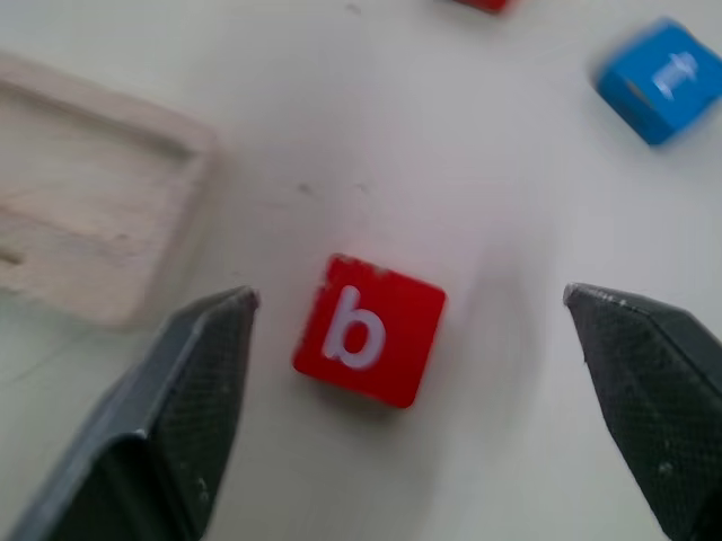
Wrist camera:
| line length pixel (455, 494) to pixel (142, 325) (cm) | 8.7 |
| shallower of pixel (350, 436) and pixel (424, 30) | pixel (350, 436) |
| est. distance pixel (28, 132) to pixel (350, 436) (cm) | 11.4 |
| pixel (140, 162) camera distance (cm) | 11.6 |
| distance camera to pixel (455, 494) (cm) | 10.9 |
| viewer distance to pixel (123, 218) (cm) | 11.2 |
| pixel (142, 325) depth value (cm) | 10.7 |
